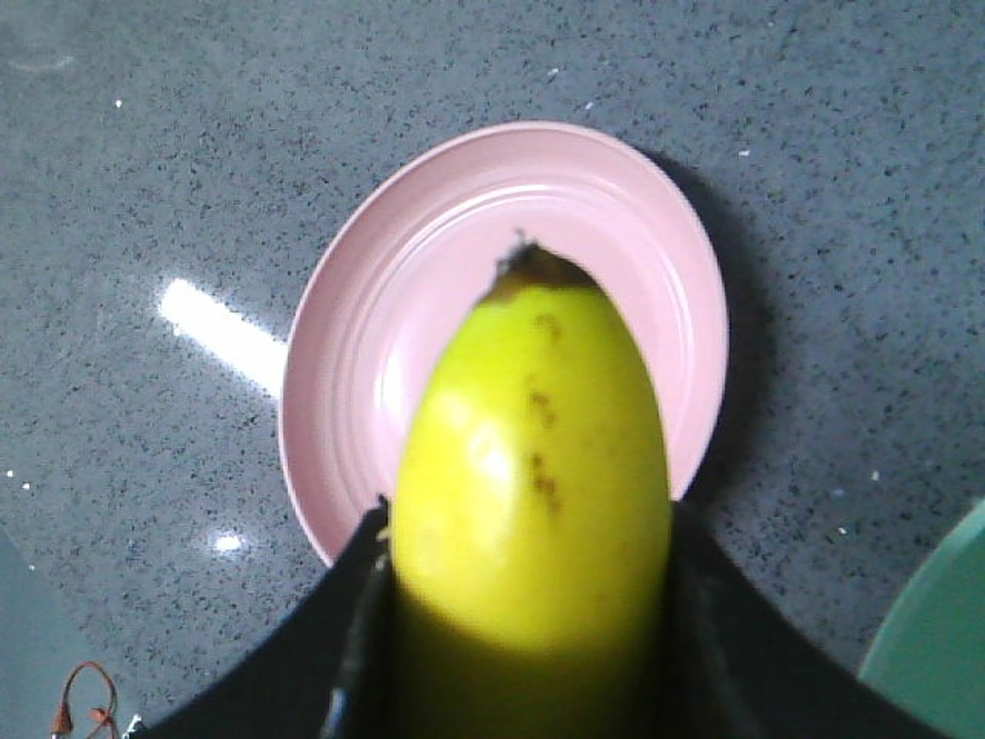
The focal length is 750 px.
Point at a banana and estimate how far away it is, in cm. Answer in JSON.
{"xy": [531, 524], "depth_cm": 7.8}
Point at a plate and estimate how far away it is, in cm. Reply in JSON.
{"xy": [394, 284], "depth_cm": 34.3}
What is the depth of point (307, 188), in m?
0.395
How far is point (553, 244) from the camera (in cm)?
30.5
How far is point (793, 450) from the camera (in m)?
0.246
